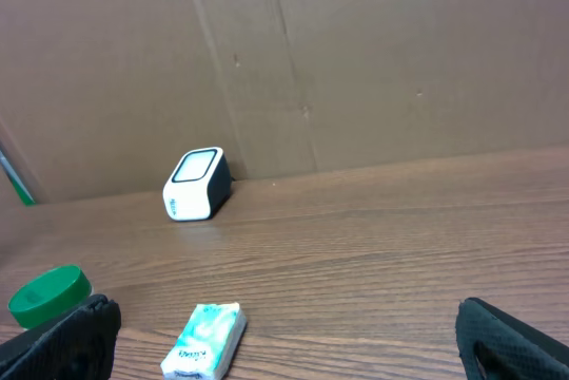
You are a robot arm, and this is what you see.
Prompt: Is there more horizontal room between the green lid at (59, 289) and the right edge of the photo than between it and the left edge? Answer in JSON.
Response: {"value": "yes"}

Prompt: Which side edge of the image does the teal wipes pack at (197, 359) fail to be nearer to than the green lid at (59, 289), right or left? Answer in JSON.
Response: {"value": "left"}

